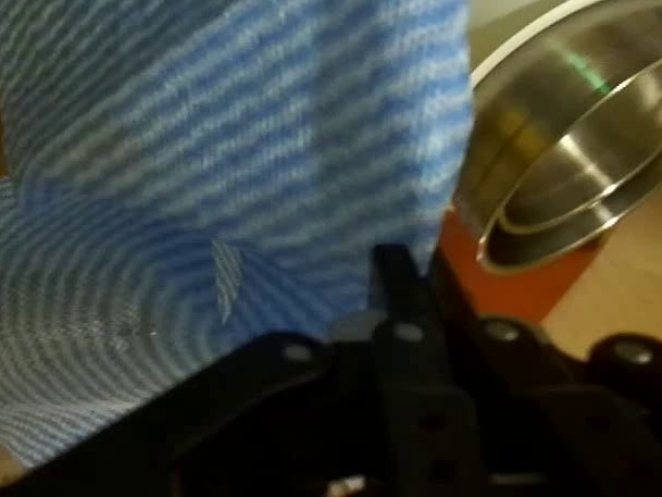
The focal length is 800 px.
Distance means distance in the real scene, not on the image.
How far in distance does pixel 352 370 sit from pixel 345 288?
0.054 m

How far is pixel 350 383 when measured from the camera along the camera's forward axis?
0.125 m

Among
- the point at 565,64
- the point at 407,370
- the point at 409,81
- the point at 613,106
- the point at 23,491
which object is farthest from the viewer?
the point at 613,106

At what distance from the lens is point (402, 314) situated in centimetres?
13.7

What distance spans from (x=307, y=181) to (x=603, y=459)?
10.2 cm

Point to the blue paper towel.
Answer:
[210,99]

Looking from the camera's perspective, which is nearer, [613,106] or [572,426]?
[572,426]

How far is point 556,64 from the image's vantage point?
54.9 cm

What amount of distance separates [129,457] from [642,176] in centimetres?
68.0

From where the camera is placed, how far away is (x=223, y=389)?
110 mm

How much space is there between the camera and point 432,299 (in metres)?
0.144

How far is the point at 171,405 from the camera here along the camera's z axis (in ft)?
0.350

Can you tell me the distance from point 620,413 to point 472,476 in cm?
2.4

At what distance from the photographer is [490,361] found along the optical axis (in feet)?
0.403

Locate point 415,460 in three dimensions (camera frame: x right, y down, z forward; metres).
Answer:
(0.009, 0.024, 0.092)

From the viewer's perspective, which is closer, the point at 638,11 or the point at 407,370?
the point at 407,370

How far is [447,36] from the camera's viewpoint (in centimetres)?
16.2

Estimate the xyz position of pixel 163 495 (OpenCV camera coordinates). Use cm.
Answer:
(-1.9, 2.8, 9.2)
